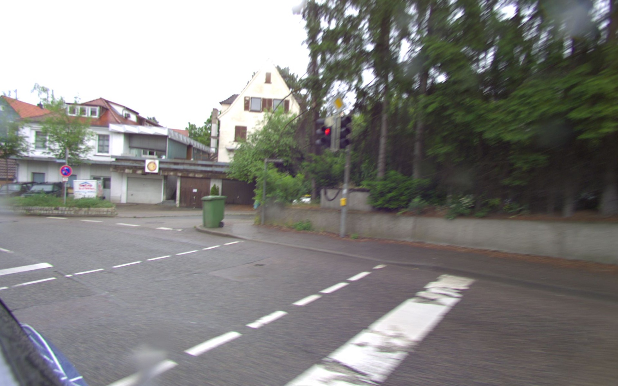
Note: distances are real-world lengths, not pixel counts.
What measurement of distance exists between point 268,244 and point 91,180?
1038 inches

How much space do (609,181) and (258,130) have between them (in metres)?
27.1

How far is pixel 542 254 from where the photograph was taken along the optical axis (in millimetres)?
6246

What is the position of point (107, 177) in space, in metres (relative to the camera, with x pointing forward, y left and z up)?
(28.32, 17.32, 1.23)

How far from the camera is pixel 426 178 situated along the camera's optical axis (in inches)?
357

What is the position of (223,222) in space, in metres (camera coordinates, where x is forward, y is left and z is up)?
(11.04, 2.78, -1.01)

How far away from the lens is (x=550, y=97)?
5.57 meters

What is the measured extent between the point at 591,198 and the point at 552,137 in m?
1.42

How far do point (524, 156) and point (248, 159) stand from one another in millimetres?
19336

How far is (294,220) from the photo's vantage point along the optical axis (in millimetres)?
10569

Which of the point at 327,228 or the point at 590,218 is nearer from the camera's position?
the point at 590,218

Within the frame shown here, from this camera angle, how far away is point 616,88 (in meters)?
4.72

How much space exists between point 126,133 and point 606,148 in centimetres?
3066

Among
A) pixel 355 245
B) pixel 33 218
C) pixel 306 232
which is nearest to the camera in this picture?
pixel 355 245

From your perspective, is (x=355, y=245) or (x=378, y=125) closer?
(x=355, y=245)

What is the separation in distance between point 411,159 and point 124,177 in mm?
25375

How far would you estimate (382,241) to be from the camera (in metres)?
8.63

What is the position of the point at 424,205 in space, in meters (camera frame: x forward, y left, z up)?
(8.08, -3.03, -0.34)

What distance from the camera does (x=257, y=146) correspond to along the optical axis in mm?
27046

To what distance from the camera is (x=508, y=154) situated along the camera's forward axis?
23.1ft

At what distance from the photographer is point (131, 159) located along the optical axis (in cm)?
2739

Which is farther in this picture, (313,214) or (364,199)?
(313,214)

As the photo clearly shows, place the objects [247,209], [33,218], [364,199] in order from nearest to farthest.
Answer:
[364,199] < [33,218] < [247,209]
